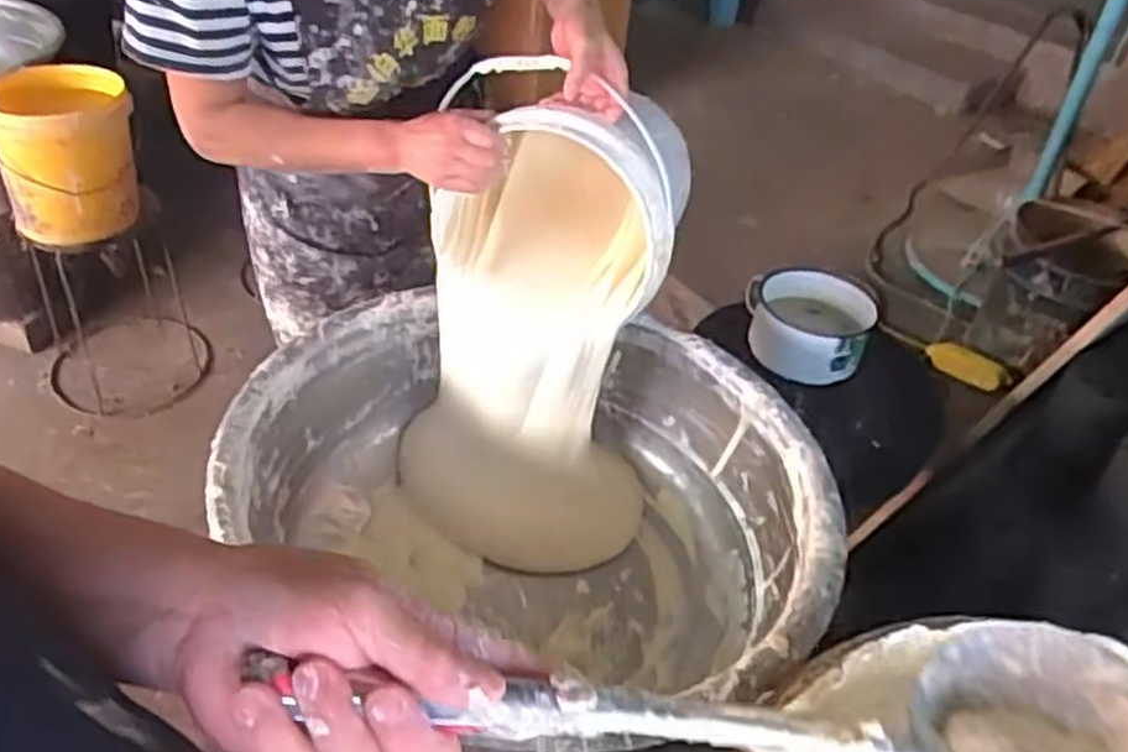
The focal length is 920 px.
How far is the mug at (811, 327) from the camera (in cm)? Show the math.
Edge pixels: (749, 323), (877, 323)
Physical span ≈ 16.8 cm
Span in pixels = 877 - 749 = 128 px
Depth = focal length × physical span / span in pixels = 920 × 16.8 / 128 = 120.8 cm
